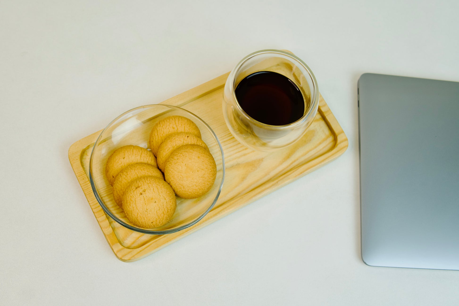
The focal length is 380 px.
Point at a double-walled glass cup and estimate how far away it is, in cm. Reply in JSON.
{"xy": [261, 129], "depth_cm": 37.3}
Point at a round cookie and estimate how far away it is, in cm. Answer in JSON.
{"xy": [190, 171], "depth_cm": 35.9}
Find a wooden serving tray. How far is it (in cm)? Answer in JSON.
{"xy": [238, 166], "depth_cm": 42.6}
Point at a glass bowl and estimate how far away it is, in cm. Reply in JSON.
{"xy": [139, 136], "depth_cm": 41.8}
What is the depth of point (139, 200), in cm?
34.9
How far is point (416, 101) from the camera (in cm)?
46.6
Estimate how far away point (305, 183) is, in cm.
44.5
